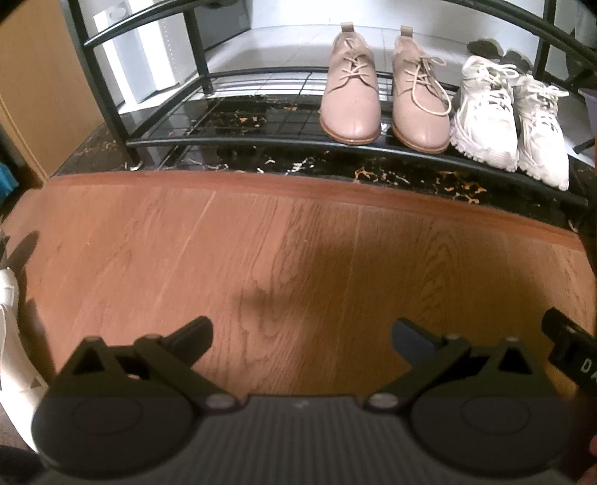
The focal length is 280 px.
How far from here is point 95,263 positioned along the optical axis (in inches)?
11.73

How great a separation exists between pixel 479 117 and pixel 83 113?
34.88 inches

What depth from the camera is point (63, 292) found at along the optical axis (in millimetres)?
277

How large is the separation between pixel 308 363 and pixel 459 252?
19.6 cm

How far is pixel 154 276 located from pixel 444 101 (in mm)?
423

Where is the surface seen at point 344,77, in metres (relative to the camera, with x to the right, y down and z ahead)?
(0.056, -0.224, 0.297)

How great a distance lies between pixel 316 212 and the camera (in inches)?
12.24

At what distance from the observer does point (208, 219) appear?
1.047 feet

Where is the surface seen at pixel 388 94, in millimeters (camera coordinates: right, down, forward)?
(188, -340, 496)

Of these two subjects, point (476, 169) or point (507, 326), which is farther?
point (476, 169)

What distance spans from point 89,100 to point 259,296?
30.34 inches

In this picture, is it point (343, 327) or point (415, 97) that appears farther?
point (415, 97)

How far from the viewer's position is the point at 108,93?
0.29 m

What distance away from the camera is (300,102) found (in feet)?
1.57

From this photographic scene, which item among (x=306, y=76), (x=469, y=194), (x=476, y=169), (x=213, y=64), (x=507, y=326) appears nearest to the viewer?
(x=507, y=326)

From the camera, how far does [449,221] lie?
0.29 metres

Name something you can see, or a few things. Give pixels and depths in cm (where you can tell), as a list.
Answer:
- black metal shoe rack [231, 143]: 33.5 cm
- white shoe [11, 335]
- wood floor [298, 269]: 27.1 cm

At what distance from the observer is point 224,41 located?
1009 mm
